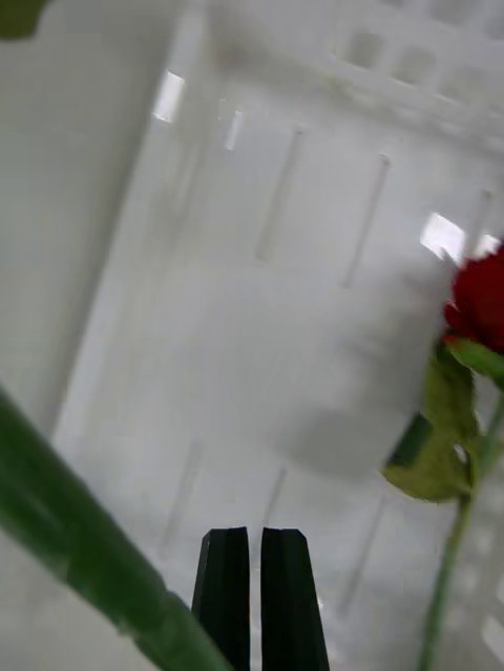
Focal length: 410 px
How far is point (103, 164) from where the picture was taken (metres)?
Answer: ~0.231 metres.
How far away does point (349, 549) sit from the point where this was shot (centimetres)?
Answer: ~23.3 centimetres.
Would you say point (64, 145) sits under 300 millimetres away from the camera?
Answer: Yes.
